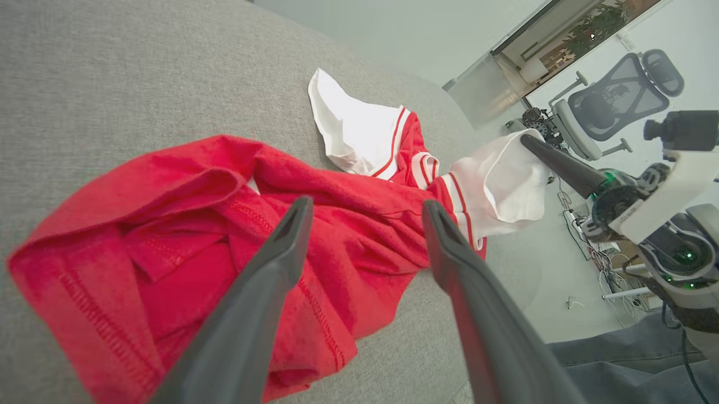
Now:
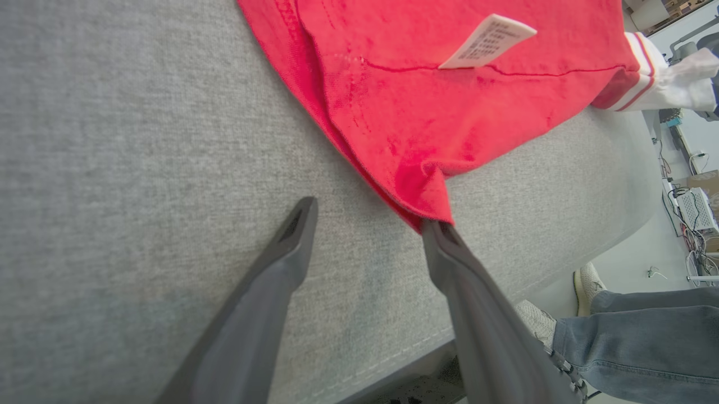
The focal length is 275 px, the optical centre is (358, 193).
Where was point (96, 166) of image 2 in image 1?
out of view
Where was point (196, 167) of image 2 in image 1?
out of view
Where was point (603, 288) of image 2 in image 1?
hidden
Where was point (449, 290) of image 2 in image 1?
on the gripper
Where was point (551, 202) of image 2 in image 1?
[403, 378]
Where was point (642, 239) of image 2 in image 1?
[557, 271]
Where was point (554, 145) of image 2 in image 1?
[402, 319]
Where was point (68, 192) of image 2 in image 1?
out of view
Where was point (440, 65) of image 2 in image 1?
hidden
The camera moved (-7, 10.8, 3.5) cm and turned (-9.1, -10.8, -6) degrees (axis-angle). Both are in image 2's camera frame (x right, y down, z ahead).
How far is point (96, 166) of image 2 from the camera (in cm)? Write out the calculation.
Match in image 1: out of view, so can't triangulate
Estimated depth ≈ 6.5 cm
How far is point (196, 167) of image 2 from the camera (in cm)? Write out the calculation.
Match in image 1: out of view, so can't triangulate
Estimated depth ≈ 7.7 cm
